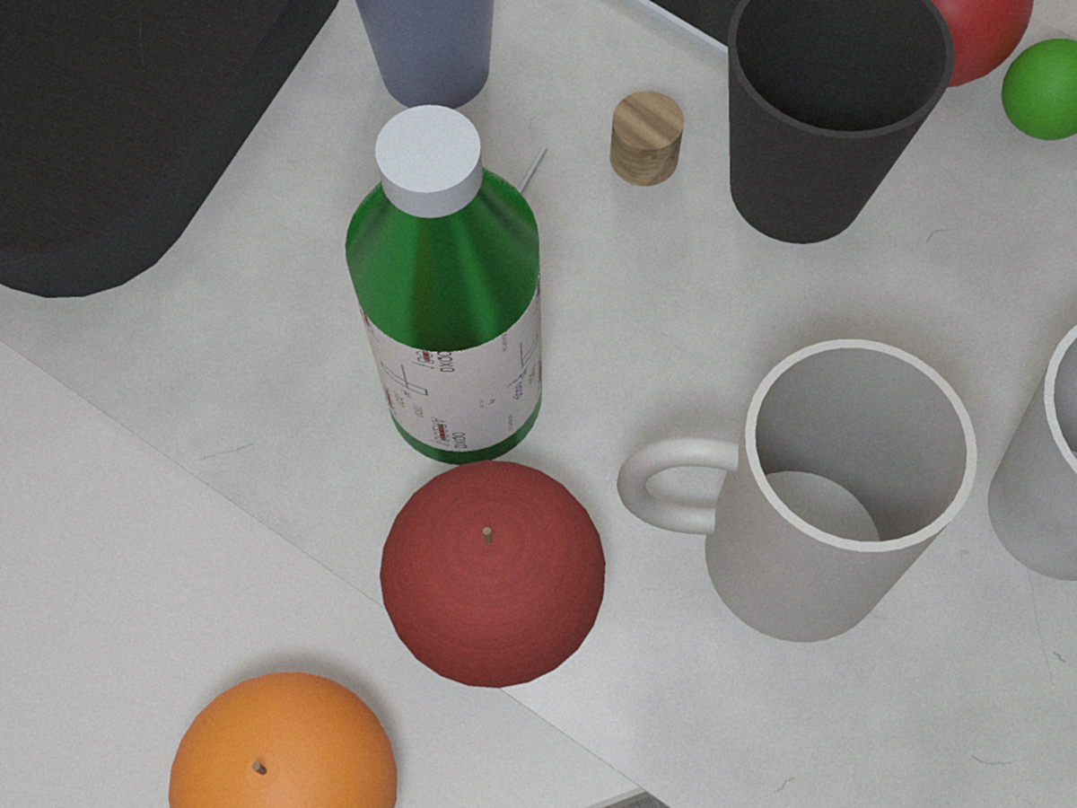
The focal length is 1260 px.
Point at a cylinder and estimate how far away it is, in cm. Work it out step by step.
Position in the image: (646, 138)
Endpoints: (638, 185), (652, 92)
Size in the image = √((652 − 638)² + (185 − 92)²) = 94 px
Physical size ≈ 4.0 cm
Depth = focal length × physical size / size in the image = 1260 × 4.0 / 94 = 53.6 cm
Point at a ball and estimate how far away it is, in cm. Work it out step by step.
Position in the image: (1043, 90)
Endpoints: (1038, 42), (1038, 138)
Size in the image = 138 − 42 = 96 px
Physical size ≈ 4.0 cm
Depth = focal length × physical size / size in the image = 1260 × 4.0 / 96 = 52.5 cm
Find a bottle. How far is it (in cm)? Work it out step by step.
Position in the image: (449, 290)
Endpoints: (353, 287), (539, 282)
Size in the image = √((539 − 353)² + (287 − 282)²) = 186 px
Physical size ≈ 5.9 cm
Depth = focal length × physical size / size in the image = 1260 × 5.9 / 186 = 40.0 cm
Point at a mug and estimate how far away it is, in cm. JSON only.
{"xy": [833, 468], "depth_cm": 48.2}
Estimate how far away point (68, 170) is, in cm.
55.6
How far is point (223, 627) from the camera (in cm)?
47.7
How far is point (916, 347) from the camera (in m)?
0.520
